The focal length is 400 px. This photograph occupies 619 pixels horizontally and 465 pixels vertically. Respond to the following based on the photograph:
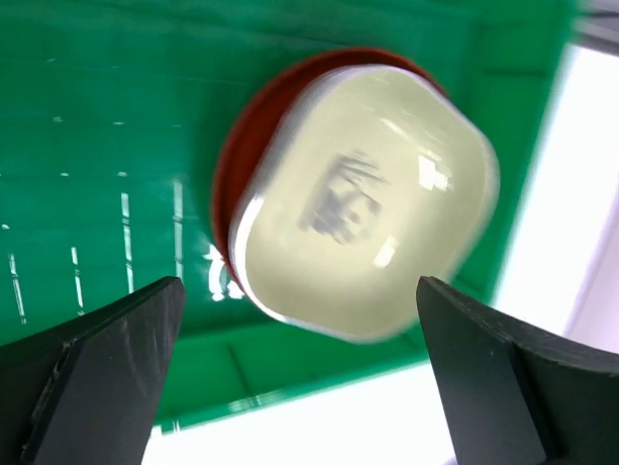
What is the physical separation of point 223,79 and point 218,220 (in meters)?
0.076

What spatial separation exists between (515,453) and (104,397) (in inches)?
3.67

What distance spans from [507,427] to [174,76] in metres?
0.204

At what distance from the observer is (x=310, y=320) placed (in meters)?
0.234

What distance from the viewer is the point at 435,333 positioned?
5.12 inches

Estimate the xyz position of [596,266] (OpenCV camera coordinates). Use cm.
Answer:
(34.8, 4.1, 46.9)

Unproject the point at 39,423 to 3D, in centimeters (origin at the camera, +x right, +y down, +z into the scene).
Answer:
(-5.0, 3.6, 7.3)

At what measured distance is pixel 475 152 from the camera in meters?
0.231

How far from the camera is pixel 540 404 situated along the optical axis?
0.069 m

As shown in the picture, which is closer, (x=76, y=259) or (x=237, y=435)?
(x=76, y=259)

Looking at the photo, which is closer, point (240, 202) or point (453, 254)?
point (240, 202)

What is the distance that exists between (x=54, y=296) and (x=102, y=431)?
0.150 m

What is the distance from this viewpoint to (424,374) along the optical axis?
0.396m

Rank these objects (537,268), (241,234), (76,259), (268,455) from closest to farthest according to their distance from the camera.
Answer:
(241,234) → (76,259) → (268,455) → (537,268)

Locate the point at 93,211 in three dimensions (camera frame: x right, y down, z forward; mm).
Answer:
(-114, -11, 208)

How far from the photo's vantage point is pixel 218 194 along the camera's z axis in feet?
0.673

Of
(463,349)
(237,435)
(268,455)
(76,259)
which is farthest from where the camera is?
(268,455)

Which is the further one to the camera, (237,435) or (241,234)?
(237,435)

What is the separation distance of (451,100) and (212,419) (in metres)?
0.260

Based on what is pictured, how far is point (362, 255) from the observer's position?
0.267 meters

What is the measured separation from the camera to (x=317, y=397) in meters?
0.338

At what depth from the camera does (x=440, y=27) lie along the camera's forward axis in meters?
0.260

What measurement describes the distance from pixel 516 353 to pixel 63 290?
8.76 inches
